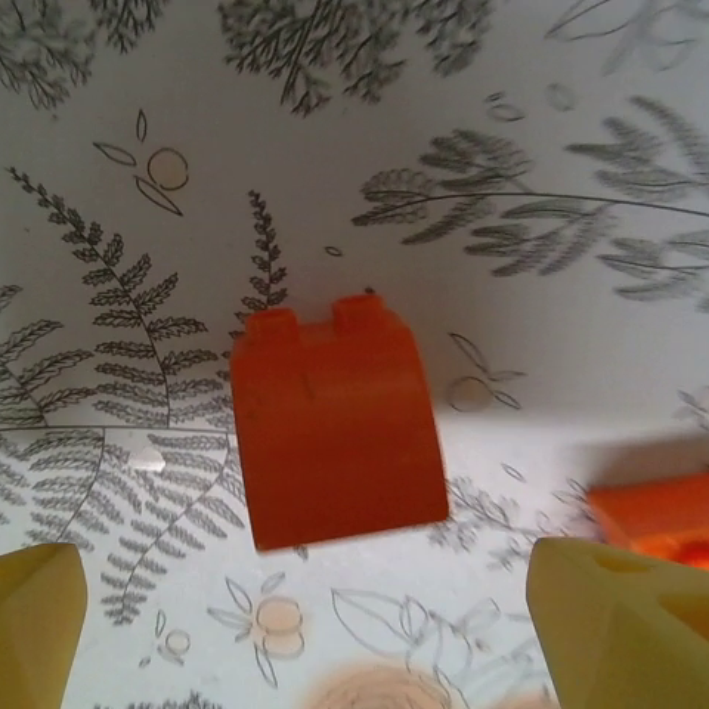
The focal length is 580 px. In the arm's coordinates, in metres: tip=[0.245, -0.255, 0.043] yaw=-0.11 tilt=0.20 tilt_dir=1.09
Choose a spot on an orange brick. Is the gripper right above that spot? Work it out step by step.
Orange brick: at (334, 421)
Spot straight below the gripper: (308, 565)
Gap right in the picture ≈ 0.005 m
Gap up in the picture ≈ 0.024 m
Picture right, in the arm's axes = (cos(yaw), sin(yaw)) = (cos(-0.11), sin(-0.11)) = (0.994, -0.110)
Picture up, in the arm's axes = (-sin(yaw), cos(yaw)) = (0.110, 0.994)
Move = gap right × picture right + gap up × picture up = 0.005 × (0.994, -0.110) + 0.024 × (0.110, 0.994) = (0.008, 0.023) m
Target = tip + move = (0.245, -0.255) + (0.008, 0.023) = (0.253, -0.232) m
Length of the move = √(0.008² + 0.023²) = 0.024 m
Lined up (within 0.02 m)? 0.024 ≥ 0.02, so no
